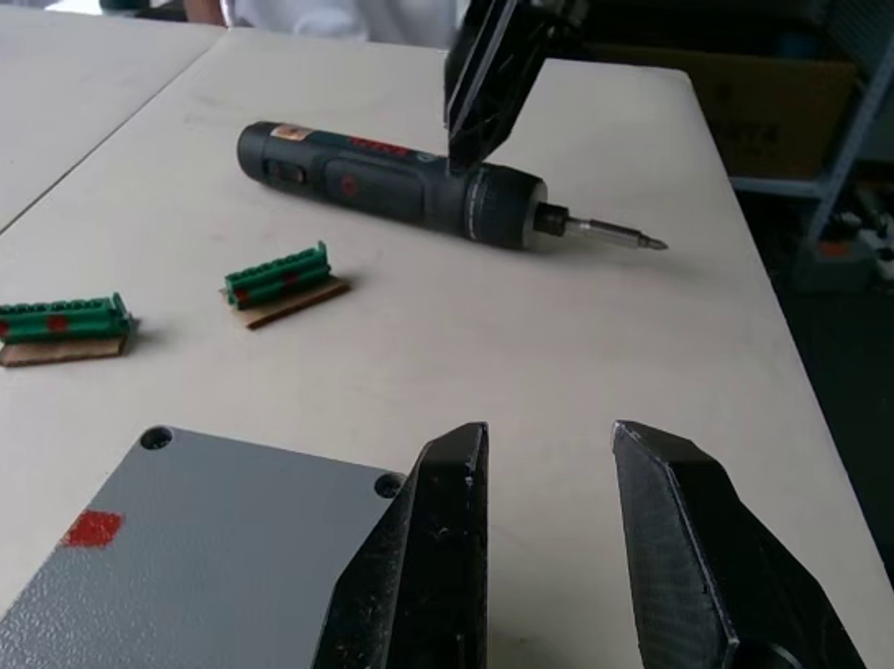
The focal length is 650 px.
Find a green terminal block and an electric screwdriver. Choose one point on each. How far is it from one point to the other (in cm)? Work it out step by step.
Green terminal block: at (299, 271), depth ≈ 29.3 cm
Electric screwdriver: at (488, 204), depth ≈ 31.3 cm
Gap in the image plane ≈ 9.3 cm
Depth gap = 31.3 - 29.3 = 2.0 cm
Total distance = sqrt(gap in the image plane^2 + depth gap^2) = sqrt(9.3^2 + 2.0^2) = 9.5 cm
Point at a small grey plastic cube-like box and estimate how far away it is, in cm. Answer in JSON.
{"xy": [150, 659], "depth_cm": 12.6}
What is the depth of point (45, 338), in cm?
26.0
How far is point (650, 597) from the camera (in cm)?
7.9
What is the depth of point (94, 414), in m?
0.244
